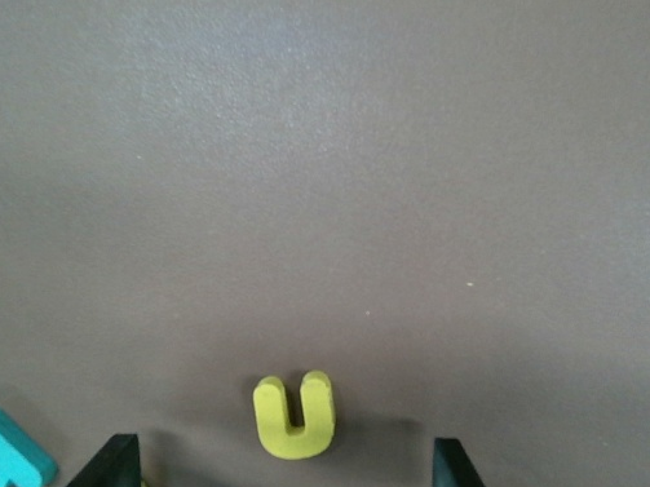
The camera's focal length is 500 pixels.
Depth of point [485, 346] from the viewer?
15.2 centimeters
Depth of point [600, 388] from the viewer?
15.0 centimeters
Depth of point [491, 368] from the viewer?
15.2 centimeters
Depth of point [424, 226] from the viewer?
15.3 centimeters
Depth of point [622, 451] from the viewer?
15.0 centimeters
